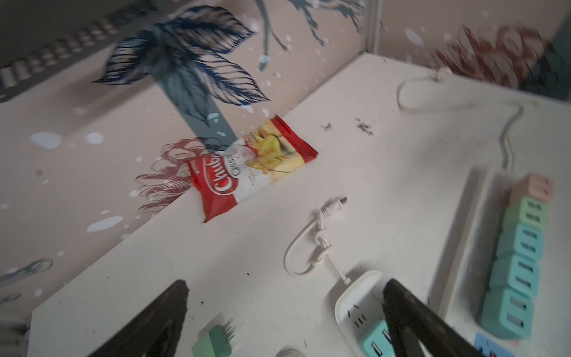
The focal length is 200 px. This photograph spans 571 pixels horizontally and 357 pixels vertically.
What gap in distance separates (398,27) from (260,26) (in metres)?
0.449

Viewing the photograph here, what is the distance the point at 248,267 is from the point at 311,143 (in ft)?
1.019

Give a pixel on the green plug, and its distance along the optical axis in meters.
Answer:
(213, 340), 0.304 meters

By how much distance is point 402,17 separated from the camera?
0.602 metres

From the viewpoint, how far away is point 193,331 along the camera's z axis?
34.1cm

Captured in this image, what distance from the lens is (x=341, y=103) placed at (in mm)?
580

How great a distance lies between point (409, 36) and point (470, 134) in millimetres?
370

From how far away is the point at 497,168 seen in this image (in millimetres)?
372

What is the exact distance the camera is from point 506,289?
0.222 m

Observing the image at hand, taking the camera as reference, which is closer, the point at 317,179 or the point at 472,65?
the point at 317,179

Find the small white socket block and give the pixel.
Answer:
(352, 305)

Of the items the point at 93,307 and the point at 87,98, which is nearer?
the point at 87,98

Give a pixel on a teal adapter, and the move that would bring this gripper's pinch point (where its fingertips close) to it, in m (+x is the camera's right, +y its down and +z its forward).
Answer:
(375,340), offset (0.103, 0.123, 0.130)

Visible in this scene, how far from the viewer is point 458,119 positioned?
17.89 inches

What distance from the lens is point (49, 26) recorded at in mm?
194

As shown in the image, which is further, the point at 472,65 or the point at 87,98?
the point at 472,65

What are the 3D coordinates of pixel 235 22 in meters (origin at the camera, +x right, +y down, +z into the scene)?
(-0.110, -0.314, 0.446)

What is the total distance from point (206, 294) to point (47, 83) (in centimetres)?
41.8

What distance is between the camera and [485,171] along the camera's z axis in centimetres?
37.5

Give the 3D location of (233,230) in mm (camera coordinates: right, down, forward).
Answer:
(-110, 114, 431)
